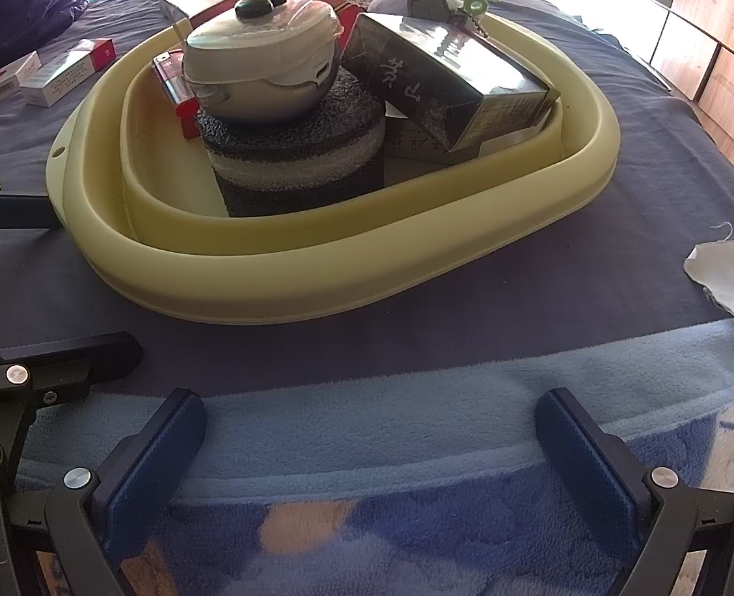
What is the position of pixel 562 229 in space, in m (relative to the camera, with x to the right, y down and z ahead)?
(0.084, -0.029, 0.157)

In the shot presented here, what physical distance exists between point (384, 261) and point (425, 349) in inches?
1.42

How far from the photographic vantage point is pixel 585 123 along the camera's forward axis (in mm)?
145

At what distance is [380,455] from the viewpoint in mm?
106

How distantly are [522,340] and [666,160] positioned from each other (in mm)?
174

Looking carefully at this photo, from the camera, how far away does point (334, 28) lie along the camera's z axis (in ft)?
0.340

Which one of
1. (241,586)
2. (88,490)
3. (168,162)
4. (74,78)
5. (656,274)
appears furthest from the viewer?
(74,78)

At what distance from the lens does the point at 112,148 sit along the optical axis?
0.156m

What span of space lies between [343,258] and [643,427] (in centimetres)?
10.7

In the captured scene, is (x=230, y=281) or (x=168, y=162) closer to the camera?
(x=230, y=281)

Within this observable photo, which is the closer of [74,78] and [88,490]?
[88,490]

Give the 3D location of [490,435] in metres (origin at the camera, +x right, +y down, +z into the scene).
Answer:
(0.036, 0.040, 0.109)

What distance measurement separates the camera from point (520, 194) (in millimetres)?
119

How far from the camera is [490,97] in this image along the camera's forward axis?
0.108m

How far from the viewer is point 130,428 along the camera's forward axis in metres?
0.110

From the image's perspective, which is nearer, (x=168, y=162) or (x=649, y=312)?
(x=649, y=312)

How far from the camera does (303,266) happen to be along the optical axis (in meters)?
0.105

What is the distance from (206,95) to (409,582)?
0.148 meters

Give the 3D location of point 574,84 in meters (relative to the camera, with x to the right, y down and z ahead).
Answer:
(0.099, -0.100, 0.153)

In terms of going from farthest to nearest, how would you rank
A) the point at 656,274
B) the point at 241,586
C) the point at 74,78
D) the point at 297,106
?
the point at 74,78, the point at 656,274, the point at 297,106, the point at 241,586

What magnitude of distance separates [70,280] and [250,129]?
110mm

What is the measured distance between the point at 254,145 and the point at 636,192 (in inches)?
7.24

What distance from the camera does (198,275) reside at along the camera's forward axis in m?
0.105
